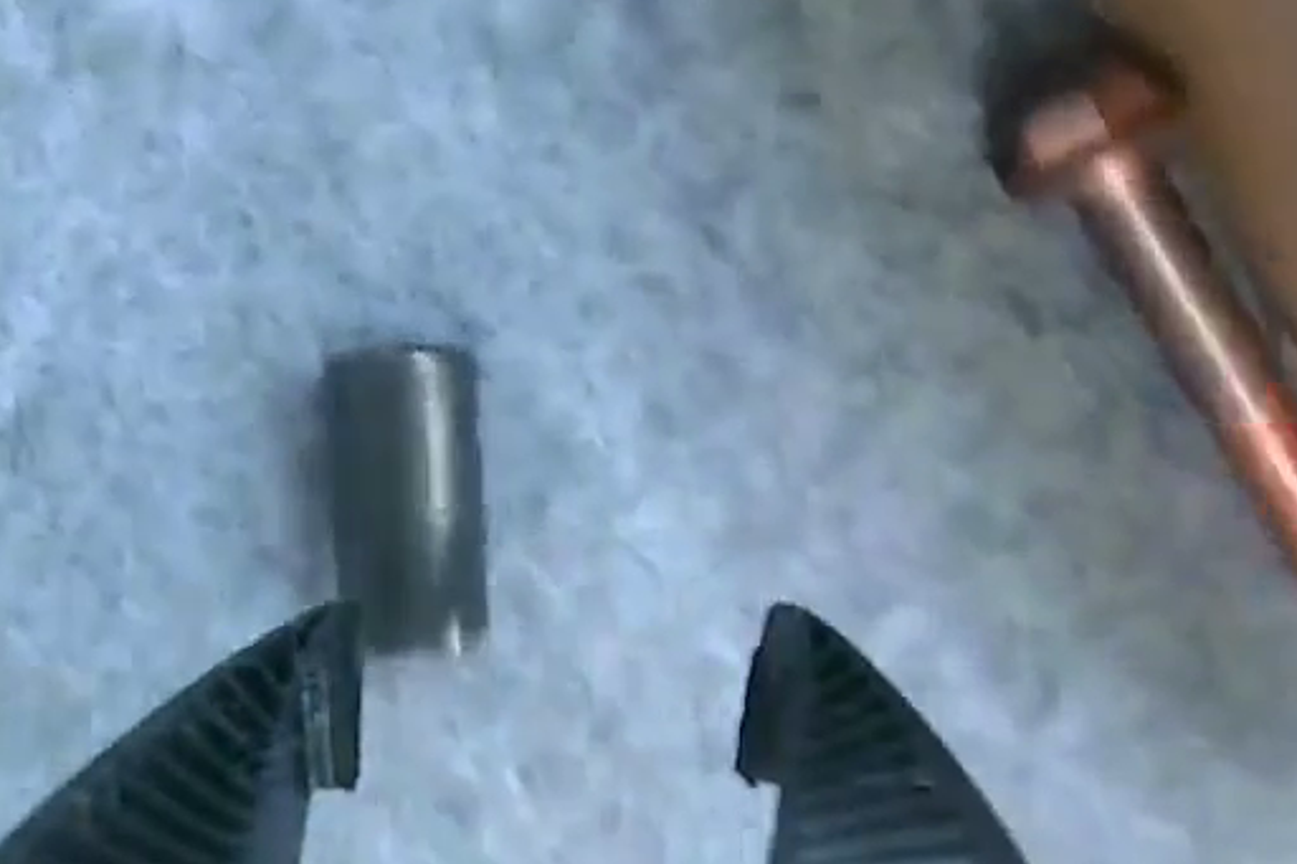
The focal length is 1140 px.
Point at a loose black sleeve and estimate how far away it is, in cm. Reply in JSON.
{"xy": [404, 490], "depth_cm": 13.7}
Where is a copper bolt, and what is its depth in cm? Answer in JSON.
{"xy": [1169, 285], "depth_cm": 13.7}
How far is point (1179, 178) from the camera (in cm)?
13.4
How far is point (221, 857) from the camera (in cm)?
8.9
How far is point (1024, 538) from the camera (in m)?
0.154
